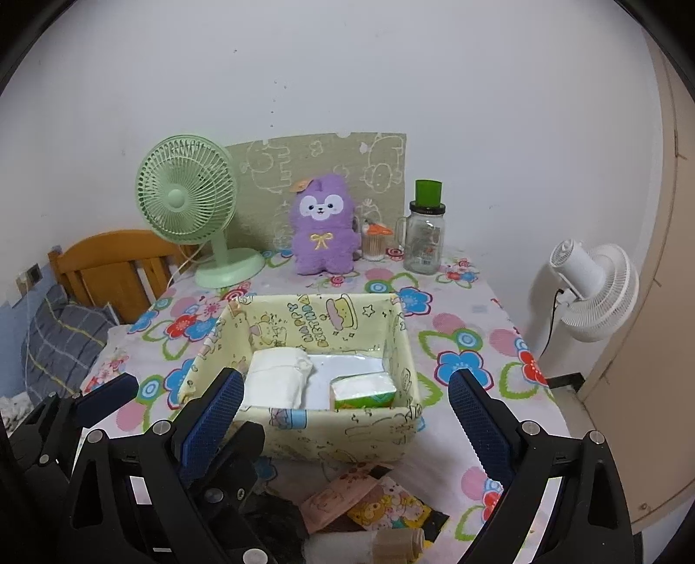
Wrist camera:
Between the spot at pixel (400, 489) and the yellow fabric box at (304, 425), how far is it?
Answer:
4.0 in
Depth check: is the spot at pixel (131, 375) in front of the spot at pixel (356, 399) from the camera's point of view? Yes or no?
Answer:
Yes
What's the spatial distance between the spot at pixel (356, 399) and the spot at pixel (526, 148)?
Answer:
27.2 in
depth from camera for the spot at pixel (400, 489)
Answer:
7.1 in
